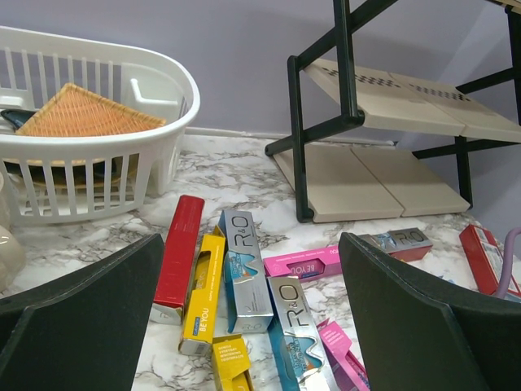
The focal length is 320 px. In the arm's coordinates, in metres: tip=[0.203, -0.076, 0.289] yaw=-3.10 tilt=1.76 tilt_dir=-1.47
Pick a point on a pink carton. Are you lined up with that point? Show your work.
Pink carton: pixel (310, 265)
Where the gripper would land if lowered straight down: below the image
Offset right in the image ≈ 0.151 m
Offset up in the image ≈ 0.216 m
Image right, in the arm's axes = (cos(yaw), sin(yaw)) = (cos(-3.10), sin(-3.10)) = (-0.999, -0.042)
Image up, in the arm's axes = (-sin(yaw), cos(yaw)) = (0.042, -0.999)
Move = offset right × image right + offset up × image up = 0.151 × (-0.999, -0.042) + 0.216 × (0.042, -0.999) = (-0.142, -0.222) m
Goal = tip + move = (0.203, -0.076) + (-0.142, -0.222) = (0.061, -0.298) m
Length of the move = √((-0.142)² + (-0.222)²) = 0.264 m
Lined up (within 0.02 m)? 0.264 ≥ 0.02, so no
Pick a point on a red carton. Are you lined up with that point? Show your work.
Red carton: pixel (172, 291)
Where the gripper would land if lowered straight down: below the image
Offset right in the image ≈ -0.040 m
Offset up in the image ≈ 0.120 m
Image right, in the arm's axes = (cos(yaw), sin(yaw)) = (cos(-3.10), sin(-3.10)) = (-0.999, -0.042)
Image up, in the arm's axes = (-sin(yaw), cos(yaw)) = (0.042, -0.999)
Move = offset right × image right + offset up × image up = -0.040 × (-0.999, -0.042) + 0.120 × (0.042, -0.999) = (0.045, -0.118) m
Goal = tip + move = (0.203, -0.076) + (0.045, -0.118) = (0.248, -0.194) m
Length of the move = √(0.045² + (-0.118)²) = 0.126 m
Lined up (within 0.02 m)? 0.126 ≥ 0.02, so no
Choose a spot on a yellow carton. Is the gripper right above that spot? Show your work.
Yellow carton: pixel (199, 319)
Where the gripper would land if lowered straight down: below the image
Offset right in the image ≈ -0.003 m
Offset up in the image ≈ 0.095 m
Image right, in the arm's axes = (cos(yaw), sin(yaw)) = (cos(-3.10), sin(-3.10)) = (-0.999, -0.042)
Image up, in the arm's axes = (-sin(yaw), cos(yaw)) = (0.042, -0.999)
Move = offset right × image right + offset up × image up = -0.003 × (-0.999, -0.042) + 0.095 × (0.042, -0.999) = (0.007, -0.095) m
Goal = tip + move = (0.203, -0.076) + (0.007, -0.095) = (0.210, -0.171) m
Length of the move = √(0.007² + (-0.095)²) = 0.095 m
Lined up (within 0.02 m)? 0.095 ≥ 0.02, so no
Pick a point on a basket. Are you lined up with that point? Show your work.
Basket: pixel (66, 179)
Where the gripper would land if lowered straight down: below the image
Offset right in the image ≈ -0.208 m
Offset up in the image ≈ 0.237 m
Image right, in the arm's axes = (cos(yaw), sin(yaw)) = (cos(-3.10), sin(-3.10)) = (-0.999, -0.042)
Image up, in the arm's axes = (-sin(yaw), cos(yaw)) = (0.042, -0.999)
Move = offset right × image right + offset up × image up = -0.208 × (-0.999, -0.042) + 0.237 × (0.042, -0.999) = (0.218, -0.228) m
Goal = tip + move = (0.203, -0.076) + (0.218, -0.228) = (0.421, -0.304) m
Length of the move = √(0.218² + (-0.228)²) = 0.315 m
Lined up (within 0.02 m)? 0.315 ≥ 0.02, so no
